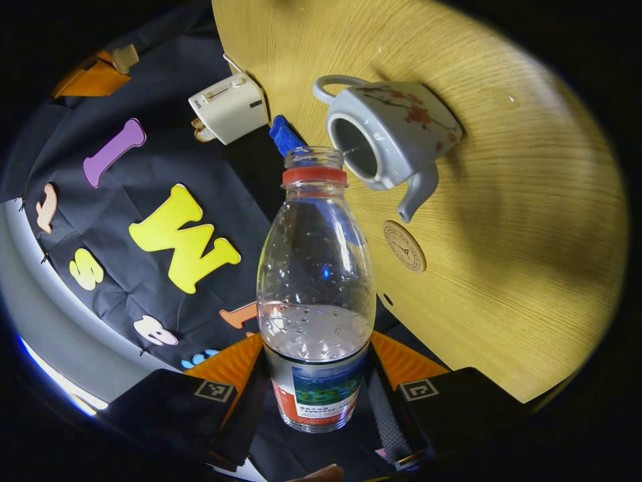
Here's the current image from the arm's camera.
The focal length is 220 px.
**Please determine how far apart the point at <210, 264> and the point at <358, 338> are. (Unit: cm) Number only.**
66.0

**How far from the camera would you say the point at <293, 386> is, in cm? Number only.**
8.5

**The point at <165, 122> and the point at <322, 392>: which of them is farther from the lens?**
point at <165, 122>

